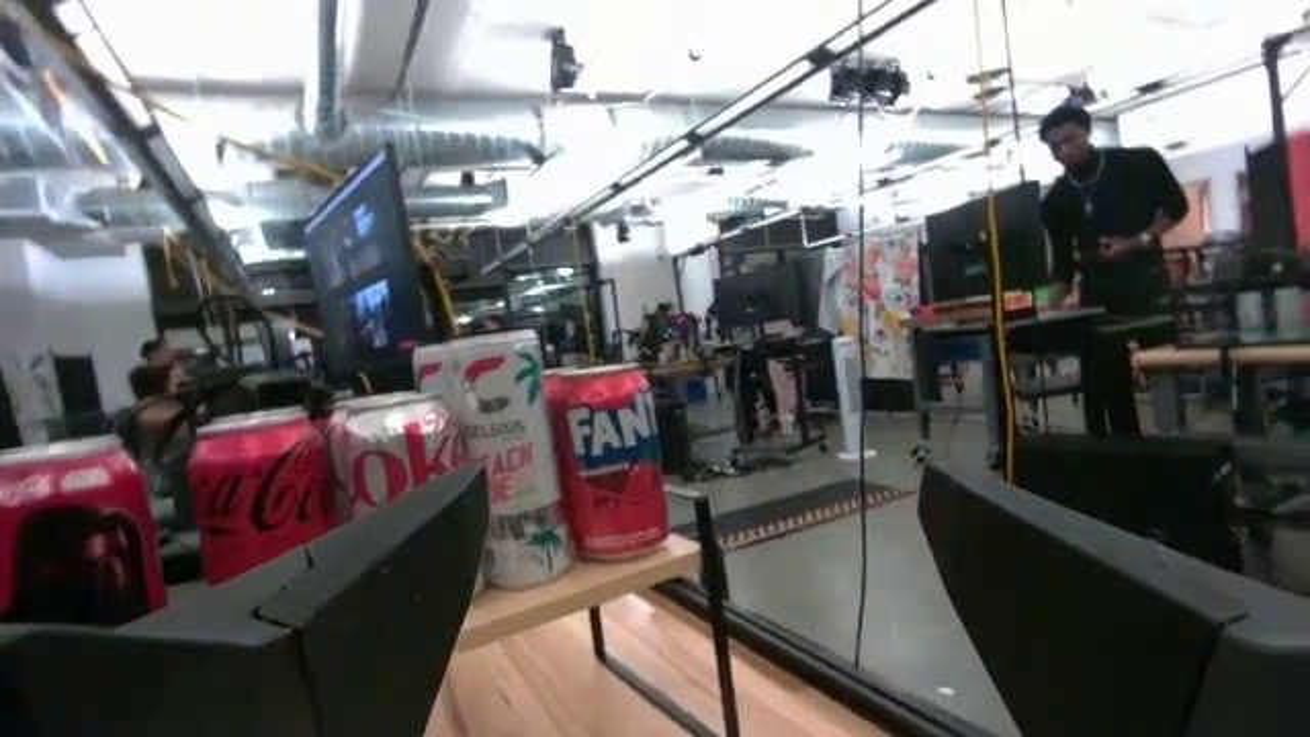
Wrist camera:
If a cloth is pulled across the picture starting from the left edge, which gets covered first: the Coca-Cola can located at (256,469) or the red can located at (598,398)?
the Coca-Cola can

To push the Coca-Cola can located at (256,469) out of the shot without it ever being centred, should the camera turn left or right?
right

